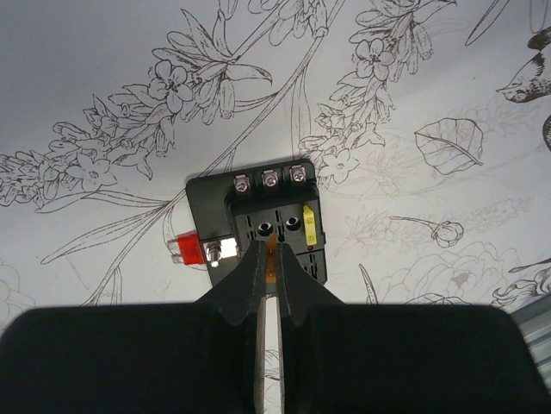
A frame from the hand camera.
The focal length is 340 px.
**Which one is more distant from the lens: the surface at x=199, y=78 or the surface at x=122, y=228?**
the surface at x=122, y=228

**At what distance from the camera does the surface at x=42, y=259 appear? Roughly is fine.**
19 centimeters

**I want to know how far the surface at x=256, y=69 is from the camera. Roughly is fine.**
16 centimeters

